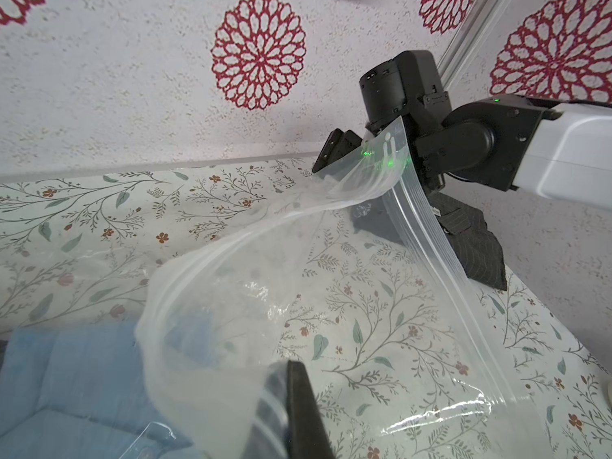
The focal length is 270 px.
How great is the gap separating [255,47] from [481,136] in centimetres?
36.1

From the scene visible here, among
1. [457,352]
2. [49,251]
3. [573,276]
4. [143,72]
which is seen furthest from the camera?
[573,276]

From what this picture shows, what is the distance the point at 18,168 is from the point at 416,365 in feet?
2.031

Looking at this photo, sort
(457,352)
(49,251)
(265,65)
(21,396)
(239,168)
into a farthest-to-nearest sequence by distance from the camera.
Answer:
(239,168)
(265,65)
(457,352)
(49,251)
(21,396)

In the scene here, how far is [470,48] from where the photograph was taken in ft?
2.005

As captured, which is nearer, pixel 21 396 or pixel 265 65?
pixel 21 396

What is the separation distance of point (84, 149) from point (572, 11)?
836 millimetres

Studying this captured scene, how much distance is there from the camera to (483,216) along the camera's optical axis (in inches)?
24.13

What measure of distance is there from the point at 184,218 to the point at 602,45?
2.371 ft

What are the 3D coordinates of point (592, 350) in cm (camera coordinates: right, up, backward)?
(53.7, -21.2, -54.4)

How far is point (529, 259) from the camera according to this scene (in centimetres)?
60.3

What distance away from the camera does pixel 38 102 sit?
0.334 m

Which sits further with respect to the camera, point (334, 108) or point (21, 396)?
point (334, 108)

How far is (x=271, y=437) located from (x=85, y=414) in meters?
0.294

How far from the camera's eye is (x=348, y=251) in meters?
0.458

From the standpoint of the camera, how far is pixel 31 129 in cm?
35.1

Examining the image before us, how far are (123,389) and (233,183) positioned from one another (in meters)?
0.316

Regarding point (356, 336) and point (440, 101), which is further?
point (356, 336)

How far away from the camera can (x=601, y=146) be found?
178 mm

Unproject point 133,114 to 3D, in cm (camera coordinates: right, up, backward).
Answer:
(-26.4, 16.5, -40.1)

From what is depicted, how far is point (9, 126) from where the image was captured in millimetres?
336

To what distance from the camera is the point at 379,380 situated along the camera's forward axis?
34.2 centimetres

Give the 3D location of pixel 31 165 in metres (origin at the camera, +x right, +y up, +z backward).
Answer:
(-0.406, 0.089, -0.380)
